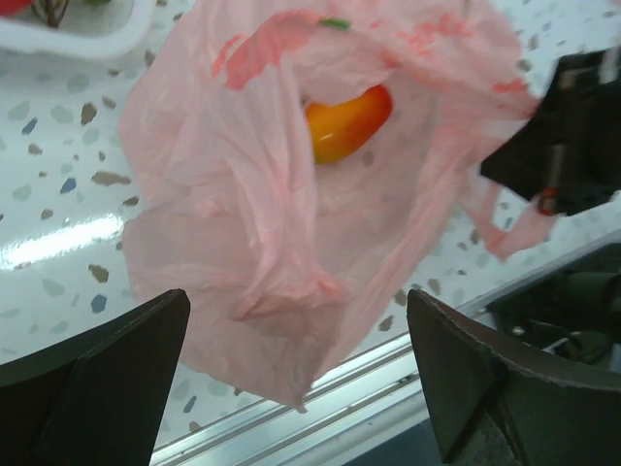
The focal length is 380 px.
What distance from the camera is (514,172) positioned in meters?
0.289

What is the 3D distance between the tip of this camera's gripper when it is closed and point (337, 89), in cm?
13.0

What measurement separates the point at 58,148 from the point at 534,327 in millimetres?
488

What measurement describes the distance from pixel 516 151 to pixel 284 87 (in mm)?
188

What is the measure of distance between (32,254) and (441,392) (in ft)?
1.110

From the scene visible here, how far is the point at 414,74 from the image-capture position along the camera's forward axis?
0.229 meters

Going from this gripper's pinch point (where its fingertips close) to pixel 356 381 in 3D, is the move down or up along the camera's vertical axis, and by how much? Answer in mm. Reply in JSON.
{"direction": "down", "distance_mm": 117}

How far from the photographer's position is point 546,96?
0.241 m

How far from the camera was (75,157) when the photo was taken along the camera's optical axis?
1.056ft

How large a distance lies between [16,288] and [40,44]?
7.59 inches

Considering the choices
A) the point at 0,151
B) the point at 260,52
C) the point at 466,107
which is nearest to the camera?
the point at 260,52

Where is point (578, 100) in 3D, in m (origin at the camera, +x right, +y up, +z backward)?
(0.155, 0.080, -0.221)

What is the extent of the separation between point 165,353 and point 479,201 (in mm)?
296

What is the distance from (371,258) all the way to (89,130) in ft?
0.928

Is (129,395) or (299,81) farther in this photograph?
(299,81)

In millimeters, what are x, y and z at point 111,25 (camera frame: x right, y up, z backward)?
(-184, 188, -334)

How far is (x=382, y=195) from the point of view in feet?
1.279

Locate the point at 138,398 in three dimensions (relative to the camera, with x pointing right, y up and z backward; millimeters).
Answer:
(-50, -46, -106)

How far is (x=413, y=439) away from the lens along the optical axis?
37.5cm

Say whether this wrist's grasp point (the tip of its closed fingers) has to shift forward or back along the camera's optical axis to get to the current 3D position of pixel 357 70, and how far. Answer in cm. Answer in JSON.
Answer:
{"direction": "forward", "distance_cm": 6.7}

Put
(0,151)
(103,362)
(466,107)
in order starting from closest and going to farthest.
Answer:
(103,362) → (466,107) → (0,151)

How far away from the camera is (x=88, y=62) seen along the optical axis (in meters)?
0.329

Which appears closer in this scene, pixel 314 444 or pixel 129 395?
pixel 129 395

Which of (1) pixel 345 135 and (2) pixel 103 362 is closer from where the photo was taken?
(2) pixel 103 362

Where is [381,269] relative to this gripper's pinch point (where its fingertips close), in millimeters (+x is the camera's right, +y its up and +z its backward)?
(57, 0, -135)

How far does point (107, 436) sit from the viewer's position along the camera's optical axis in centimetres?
9.0

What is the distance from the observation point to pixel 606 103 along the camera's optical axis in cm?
21.0
